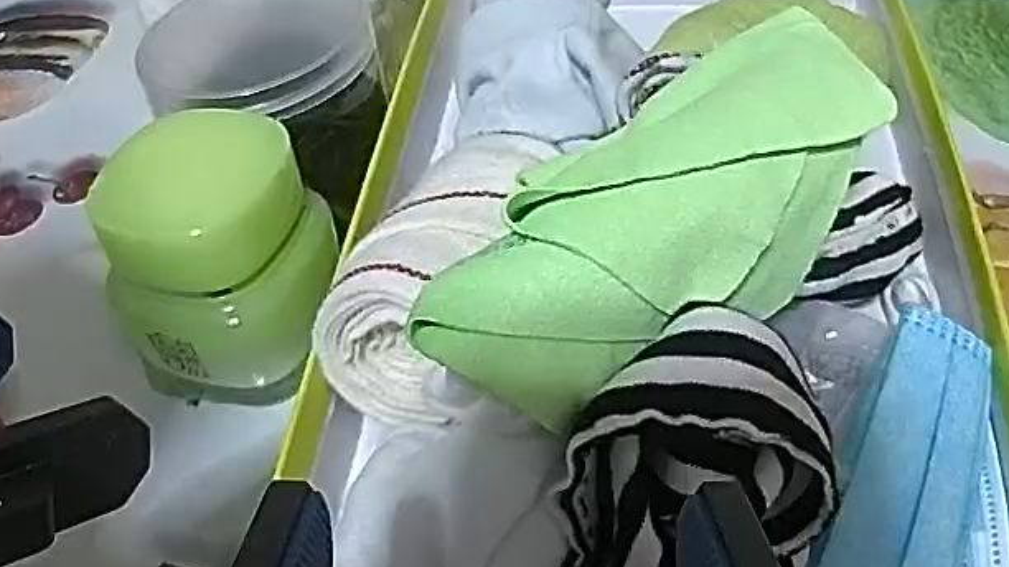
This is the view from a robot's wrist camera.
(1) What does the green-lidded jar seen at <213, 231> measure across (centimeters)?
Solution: 5.8 centimeters
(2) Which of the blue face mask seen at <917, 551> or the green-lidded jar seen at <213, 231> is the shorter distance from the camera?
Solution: The blue face mask
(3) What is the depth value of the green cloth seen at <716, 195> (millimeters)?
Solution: 173 millimeters
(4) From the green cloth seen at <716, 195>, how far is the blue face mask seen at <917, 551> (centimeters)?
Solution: 7.4 centimeters
